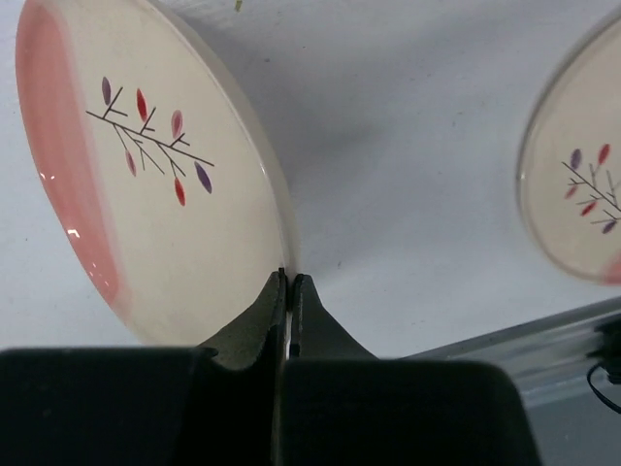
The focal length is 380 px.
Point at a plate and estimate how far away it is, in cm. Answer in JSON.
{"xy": [570, 162], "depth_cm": 26.8}
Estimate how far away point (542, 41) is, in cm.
24.1
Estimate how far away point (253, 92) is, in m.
0.242
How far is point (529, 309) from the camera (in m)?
0.327
